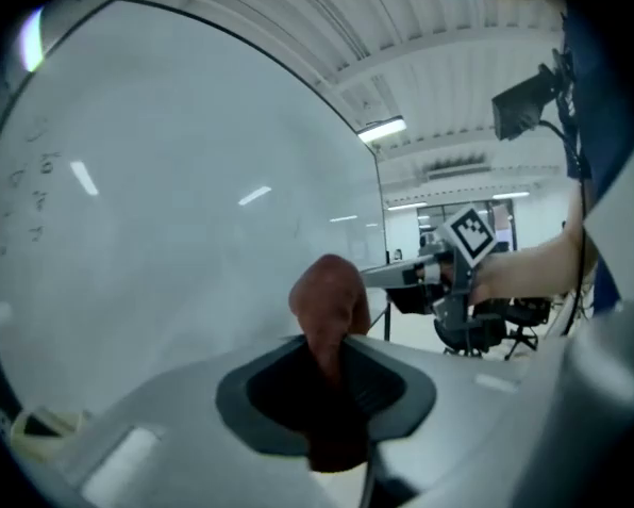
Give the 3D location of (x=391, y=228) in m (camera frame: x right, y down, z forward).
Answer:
(2.637, -0.909, 5.337)

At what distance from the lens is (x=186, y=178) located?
0.249 metres

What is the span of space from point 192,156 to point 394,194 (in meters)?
4.343

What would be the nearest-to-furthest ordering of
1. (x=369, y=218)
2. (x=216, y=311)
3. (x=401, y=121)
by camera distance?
(x=216, y=311) → (x=369, y=218) → (x=401, y=121)

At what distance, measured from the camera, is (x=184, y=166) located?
0.244 metres

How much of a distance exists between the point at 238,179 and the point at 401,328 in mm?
2572

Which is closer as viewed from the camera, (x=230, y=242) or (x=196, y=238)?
(x=196, y=238)

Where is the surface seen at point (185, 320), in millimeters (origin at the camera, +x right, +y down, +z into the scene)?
(-247, 123, 239)

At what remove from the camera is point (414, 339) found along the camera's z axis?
5.896ft

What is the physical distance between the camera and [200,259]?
0.891ft

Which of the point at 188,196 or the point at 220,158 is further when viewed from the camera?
the point at 220,158

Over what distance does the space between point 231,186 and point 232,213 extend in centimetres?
6.3

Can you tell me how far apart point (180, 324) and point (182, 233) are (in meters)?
0.170

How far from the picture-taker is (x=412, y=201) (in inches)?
182.61

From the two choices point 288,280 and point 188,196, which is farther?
point 288,280

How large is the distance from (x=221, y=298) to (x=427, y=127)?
294.3 centimetres

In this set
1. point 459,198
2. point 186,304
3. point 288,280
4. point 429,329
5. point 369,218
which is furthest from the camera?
point 459,198

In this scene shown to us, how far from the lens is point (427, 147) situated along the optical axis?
1.989 meters

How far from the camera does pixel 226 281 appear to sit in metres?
0.307

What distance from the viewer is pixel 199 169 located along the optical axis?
26.7 centimetres

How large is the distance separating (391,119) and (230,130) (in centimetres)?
172.4

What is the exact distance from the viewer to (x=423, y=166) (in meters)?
2.783

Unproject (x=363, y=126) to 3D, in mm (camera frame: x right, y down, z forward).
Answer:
(622, -1727, 1802)
